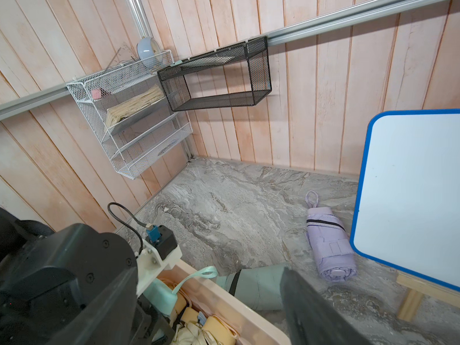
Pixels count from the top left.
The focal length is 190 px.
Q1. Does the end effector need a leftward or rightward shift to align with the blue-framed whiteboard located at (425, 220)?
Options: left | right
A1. right

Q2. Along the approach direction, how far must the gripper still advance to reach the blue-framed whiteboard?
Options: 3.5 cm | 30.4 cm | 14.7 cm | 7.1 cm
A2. 14.7 cm

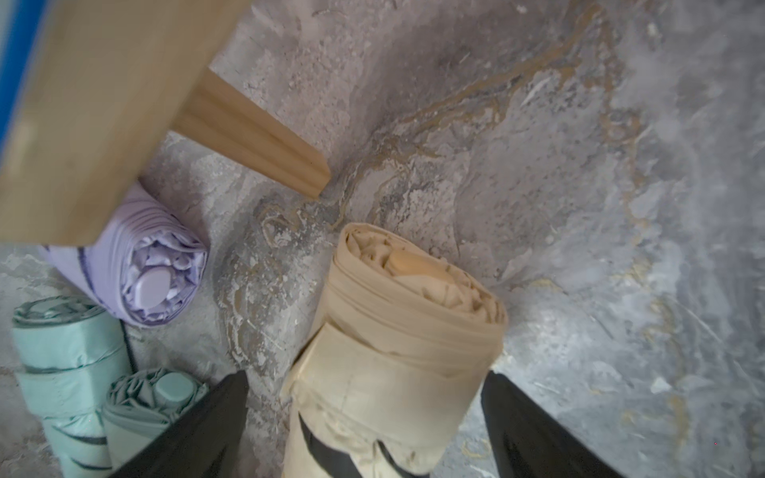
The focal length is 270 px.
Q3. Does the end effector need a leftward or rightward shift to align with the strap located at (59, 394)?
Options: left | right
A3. left

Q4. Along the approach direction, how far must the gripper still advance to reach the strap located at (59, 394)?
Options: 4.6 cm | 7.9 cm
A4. 4.6 cm

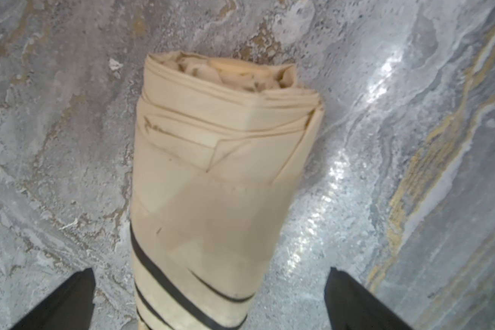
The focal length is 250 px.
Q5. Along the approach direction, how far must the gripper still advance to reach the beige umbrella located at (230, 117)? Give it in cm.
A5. 0.7 cm.

